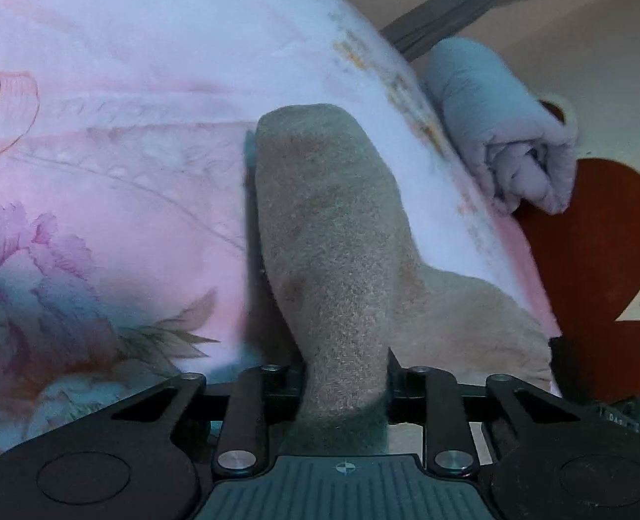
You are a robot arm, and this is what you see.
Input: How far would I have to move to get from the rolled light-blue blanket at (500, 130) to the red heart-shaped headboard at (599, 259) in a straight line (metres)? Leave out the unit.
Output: 0.60
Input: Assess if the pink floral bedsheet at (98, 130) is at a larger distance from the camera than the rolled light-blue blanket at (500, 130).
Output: No.
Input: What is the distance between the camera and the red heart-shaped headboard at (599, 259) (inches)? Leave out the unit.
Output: 39
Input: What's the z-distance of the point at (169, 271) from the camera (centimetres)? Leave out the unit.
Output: 12
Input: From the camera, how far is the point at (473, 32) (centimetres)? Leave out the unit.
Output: 151
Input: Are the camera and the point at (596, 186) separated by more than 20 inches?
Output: Yes.
